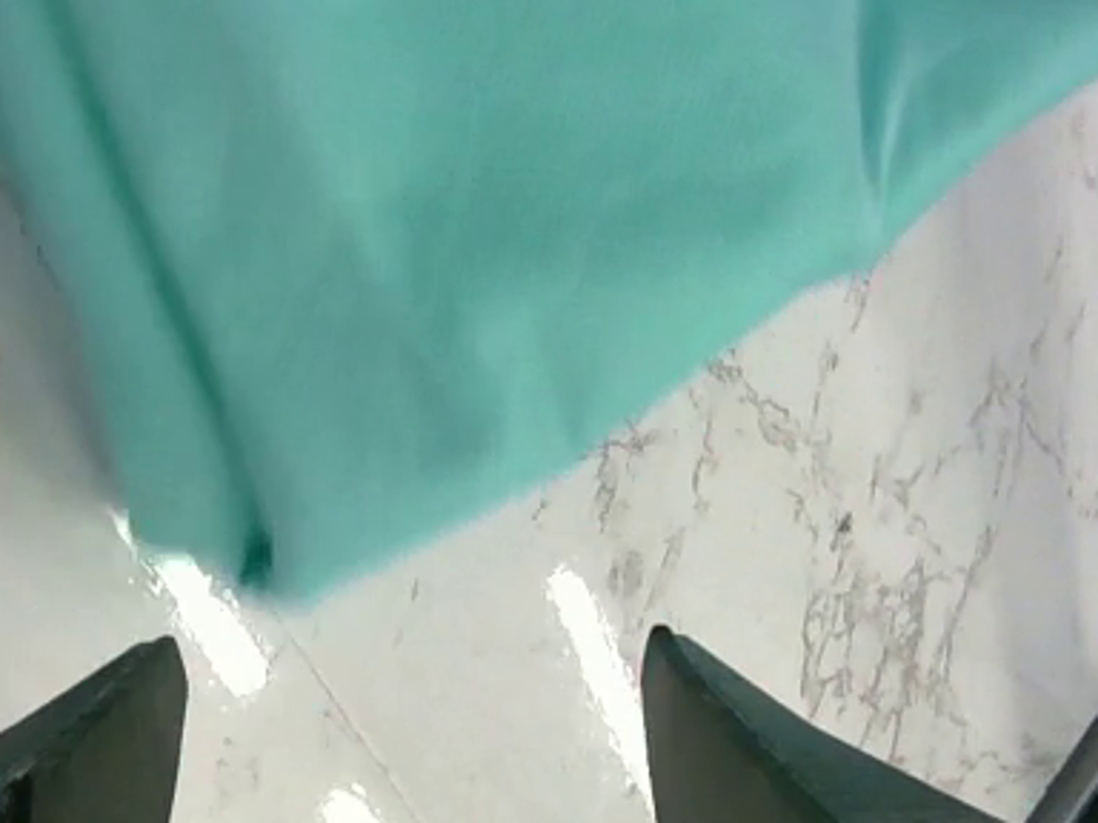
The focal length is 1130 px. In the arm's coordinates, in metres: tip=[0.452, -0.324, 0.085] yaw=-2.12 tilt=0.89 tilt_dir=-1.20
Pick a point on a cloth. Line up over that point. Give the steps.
Cloth: pixel (413, 147)
Where the gripper would land: (252, 594)
Gap right in the image: about 0.027 m
Gap up in the image: about 0.071 m
Image right, in the arm's axes = (cos(yaw), sin(yaw)) = (cos(-2.12), sin(-2.12)) = (-0.522, -0.853)
Image up, in the arm's axes = (-sin(yaw), cos(yaw)) = (0.853, -0.522)
Move = gap right * image right + gap up * image up = 0.027 * (-0.522, -0.853) + 0.071 * (0.853, -0.522) = (0.046, -0.060) m
Target = tip + move = (0.452, -0.324) + (0.046, -0.060) = (0.498, -0.384) m
Length of the move = sqrt(0.046^2 + (-0.060)^2) = 0.076 m
Lined up already (within 0.02 m)? 0.076 >= 0.02, so no
